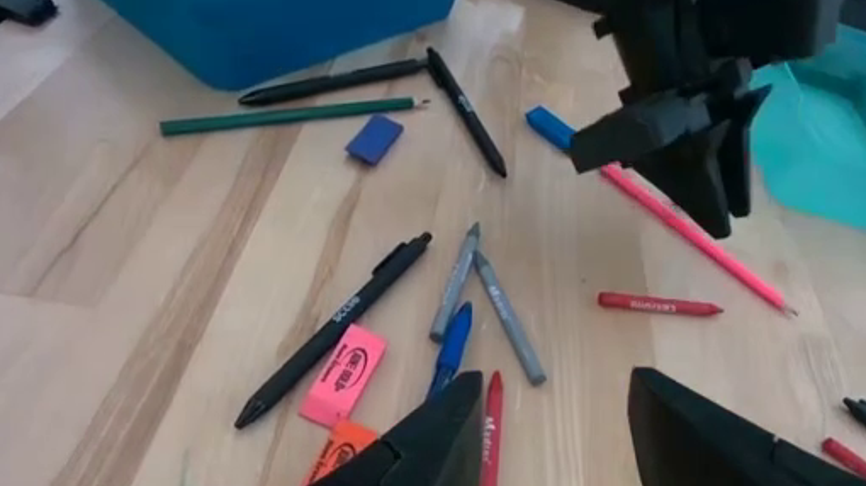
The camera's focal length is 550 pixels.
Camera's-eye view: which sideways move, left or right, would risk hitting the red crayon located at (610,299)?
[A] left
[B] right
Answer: [B] right
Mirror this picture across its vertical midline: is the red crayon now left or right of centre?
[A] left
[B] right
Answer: [A] left
